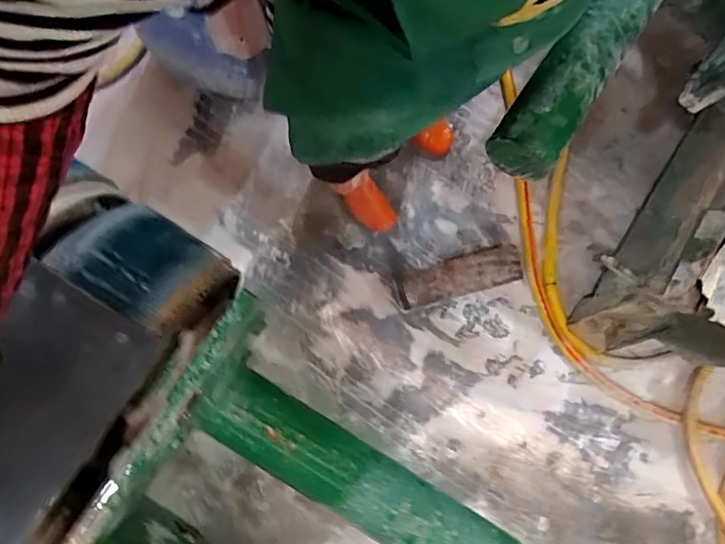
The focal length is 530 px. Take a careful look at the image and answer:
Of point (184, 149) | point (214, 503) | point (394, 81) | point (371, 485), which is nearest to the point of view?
point (394, 81)

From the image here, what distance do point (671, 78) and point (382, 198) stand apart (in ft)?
2.635

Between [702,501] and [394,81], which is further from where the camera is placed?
[702,501]

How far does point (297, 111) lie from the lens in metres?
0.555

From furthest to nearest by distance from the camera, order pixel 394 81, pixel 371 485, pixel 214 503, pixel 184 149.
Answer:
pixel 184 149 → pixel 214 503 → pixel 371 485 → pixel 394 81

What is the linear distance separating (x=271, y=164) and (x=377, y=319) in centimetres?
45.7

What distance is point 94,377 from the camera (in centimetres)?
48.3

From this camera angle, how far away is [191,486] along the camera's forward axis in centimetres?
113.0

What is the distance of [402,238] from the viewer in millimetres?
1320

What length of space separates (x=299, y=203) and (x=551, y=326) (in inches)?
27.13

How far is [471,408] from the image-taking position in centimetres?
129.3

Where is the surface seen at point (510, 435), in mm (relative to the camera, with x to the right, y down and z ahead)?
(360, 400, 1298)

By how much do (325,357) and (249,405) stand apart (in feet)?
2.215

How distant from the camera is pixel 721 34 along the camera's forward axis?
0.824 metres

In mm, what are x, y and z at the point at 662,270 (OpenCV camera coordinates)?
(591, -2, 1050)

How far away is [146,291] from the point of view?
0.518 m

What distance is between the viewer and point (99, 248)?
51.7cm

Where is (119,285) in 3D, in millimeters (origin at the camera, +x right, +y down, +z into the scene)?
(-232, 13, 509)

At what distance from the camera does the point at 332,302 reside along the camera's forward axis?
1.283 meters

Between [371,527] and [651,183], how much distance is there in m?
1.140

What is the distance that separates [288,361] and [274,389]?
0.630 metres

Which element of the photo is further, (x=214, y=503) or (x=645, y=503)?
(x=645, y=503)

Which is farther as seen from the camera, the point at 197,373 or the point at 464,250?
the point at 464,250
